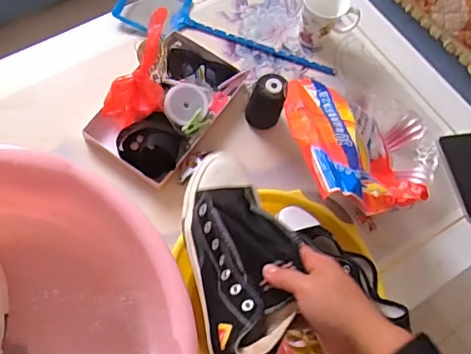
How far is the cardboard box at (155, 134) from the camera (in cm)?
93.8
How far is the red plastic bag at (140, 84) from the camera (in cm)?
90.5
